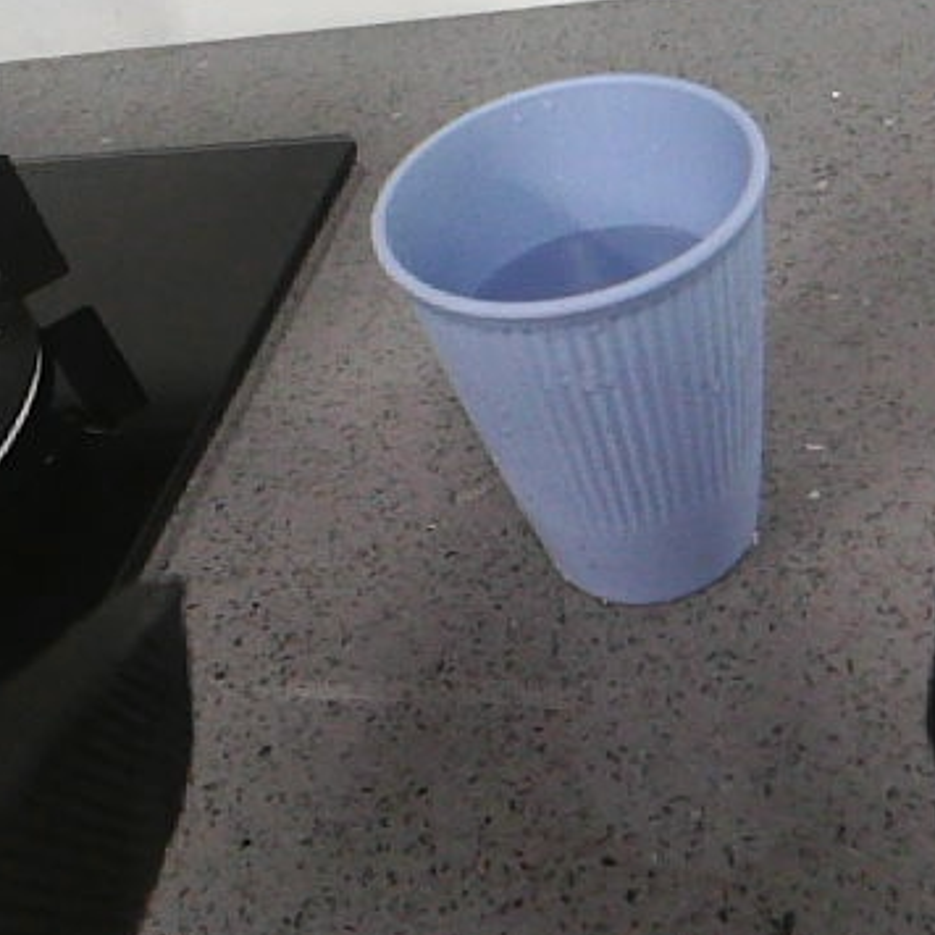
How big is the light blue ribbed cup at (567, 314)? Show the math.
Physical size ≈ 11.6 cm
Opposite edges: (561, 572), (574, 81)
Apparent size = √((574 - 561)² + (572 - 81)²) = 491 px
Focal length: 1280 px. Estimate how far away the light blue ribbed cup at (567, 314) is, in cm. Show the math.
Depth = focal length × physical size / apparent size = 1280 × 11.6 / 491 = 30.2 cm
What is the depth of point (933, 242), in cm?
39.2
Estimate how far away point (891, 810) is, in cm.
26.2
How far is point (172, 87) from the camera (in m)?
0.574
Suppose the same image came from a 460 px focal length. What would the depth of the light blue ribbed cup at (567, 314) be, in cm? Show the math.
Depth = focal length × physical size / apparent size = 460 × 11.6 / 491 = 10.9 cm
